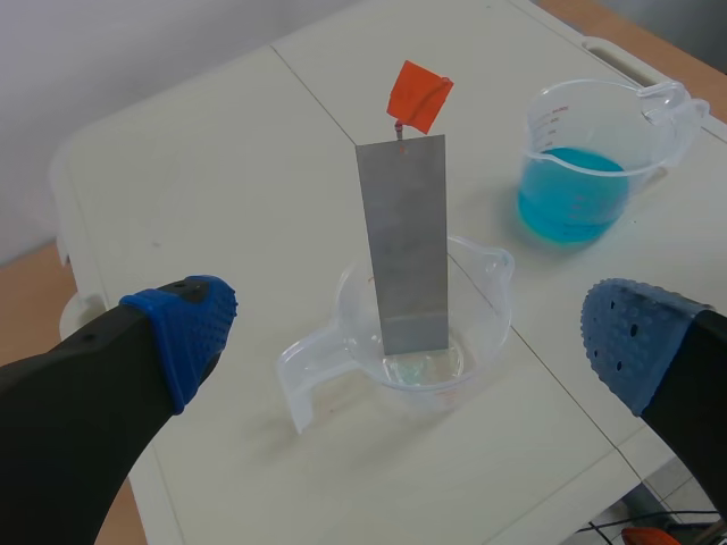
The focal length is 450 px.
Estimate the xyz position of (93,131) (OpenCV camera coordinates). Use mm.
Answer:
(-292, -160, 472)

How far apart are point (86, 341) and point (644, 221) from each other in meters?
0.375

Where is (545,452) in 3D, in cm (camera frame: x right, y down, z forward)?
(10.8, 10.4, 26.8)

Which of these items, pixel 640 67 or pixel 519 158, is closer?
pixel 519 158

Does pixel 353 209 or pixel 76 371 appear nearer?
pixel 76 371

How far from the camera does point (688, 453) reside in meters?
0.080

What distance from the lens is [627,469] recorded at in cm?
25.9

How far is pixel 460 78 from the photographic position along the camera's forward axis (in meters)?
0.445

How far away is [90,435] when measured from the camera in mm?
72

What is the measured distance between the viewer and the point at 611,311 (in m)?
0.096

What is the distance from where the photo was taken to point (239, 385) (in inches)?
12.30

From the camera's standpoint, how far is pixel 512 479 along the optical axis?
26.3 centimetres

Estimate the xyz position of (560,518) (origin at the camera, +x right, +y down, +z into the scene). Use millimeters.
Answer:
(110, 135, 251)

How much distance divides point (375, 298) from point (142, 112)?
371mm

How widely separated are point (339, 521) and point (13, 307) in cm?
63.1

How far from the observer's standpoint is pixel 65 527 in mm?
68

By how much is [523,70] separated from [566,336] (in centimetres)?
28.3

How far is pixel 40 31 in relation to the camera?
0.506m

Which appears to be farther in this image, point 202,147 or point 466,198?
point 202,147

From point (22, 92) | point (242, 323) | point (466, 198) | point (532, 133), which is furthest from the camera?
point (22, 92)

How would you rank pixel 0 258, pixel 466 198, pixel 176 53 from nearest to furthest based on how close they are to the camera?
pixel 466 198 → pixel 176 53 → pixel 0 258

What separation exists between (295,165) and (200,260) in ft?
0.403

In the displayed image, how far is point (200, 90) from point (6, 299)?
44.9cm
